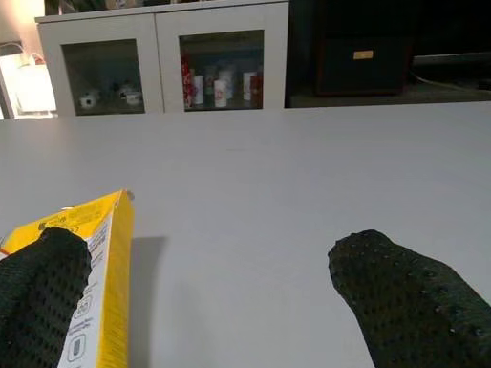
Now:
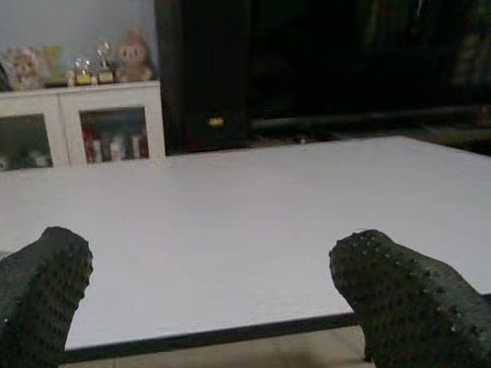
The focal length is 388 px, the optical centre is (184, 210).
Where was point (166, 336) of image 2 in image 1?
out of view
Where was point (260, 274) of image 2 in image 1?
out of view
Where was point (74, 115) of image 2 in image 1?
[174, 41]
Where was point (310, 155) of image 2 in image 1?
out of view
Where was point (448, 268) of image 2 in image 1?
on the gripper
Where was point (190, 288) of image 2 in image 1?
out of view
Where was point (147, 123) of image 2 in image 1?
[265, 55]
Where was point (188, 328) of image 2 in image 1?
out of view
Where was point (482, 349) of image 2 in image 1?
on the gripper
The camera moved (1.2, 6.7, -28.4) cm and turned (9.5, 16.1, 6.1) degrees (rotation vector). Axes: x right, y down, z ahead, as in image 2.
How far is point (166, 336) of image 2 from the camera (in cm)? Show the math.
Same point in image 1: out of view, so can't triangulate
Depth by eye ≈ 32.3 cm
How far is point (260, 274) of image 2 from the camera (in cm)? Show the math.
Same point in image 1: out of view, so can't triangulate
Depth by eye ≈ 40.2 cm
